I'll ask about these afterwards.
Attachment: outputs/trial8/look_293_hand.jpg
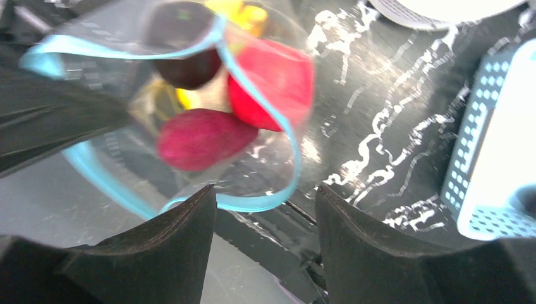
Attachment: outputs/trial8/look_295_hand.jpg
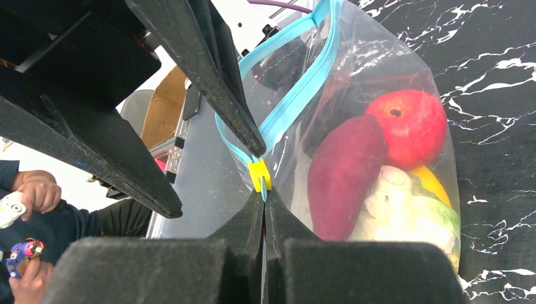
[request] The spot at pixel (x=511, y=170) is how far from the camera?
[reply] 26.6 cm
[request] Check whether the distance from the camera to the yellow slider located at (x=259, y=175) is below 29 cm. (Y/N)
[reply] Y
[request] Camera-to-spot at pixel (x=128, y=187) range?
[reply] 12.0 cm
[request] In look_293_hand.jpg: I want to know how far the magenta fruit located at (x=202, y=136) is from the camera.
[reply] 18.9 cm
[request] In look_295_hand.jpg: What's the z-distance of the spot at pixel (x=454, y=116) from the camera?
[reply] 32.1 cm
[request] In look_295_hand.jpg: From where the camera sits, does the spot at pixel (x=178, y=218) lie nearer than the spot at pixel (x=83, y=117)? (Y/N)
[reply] N
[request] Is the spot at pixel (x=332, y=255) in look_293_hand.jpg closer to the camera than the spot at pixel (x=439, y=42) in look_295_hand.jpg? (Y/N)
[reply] Y
